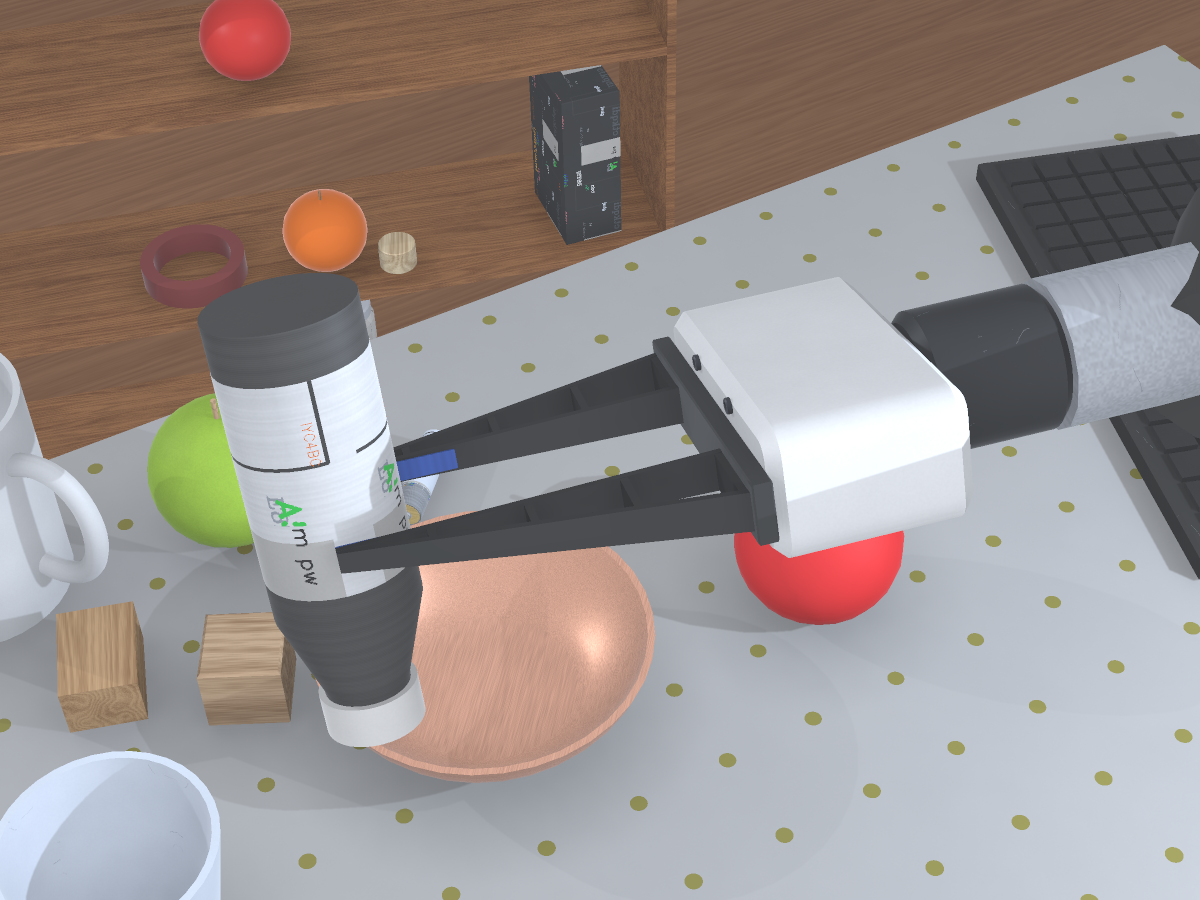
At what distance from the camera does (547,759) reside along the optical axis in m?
0.751

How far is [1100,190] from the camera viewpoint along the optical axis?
3.400 ft

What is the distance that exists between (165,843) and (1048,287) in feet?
1.272

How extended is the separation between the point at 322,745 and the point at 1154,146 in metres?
0.571

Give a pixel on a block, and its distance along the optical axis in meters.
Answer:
(245, 670), 0.791 meters

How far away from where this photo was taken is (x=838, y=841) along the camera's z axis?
768mm

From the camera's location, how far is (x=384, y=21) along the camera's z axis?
183.6 centimetres

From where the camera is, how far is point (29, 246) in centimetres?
197.4

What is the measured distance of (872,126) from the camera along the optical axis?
2.506 metres

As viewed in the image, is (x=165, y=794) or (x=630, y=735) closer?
(x=165, y=794)

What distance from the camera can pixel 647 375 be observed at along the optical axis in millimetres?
614

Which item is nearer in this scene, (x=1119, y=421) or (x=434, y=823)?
(x=434, y=823)

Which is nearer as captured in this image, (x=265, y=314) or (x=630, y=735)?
(x=265, y=314)

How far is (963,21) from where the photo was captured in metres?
2.678

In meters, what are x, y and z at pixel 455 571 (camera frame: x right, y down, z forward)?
(-0.063, 0.053, 0.849)

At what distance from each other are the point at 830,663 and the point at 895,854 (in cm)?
9.8

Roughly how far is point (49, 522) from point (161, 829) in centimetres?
17.8

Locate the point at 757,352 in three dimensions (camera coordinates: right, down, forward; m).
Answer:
(0.046, -0.029, 0.567)
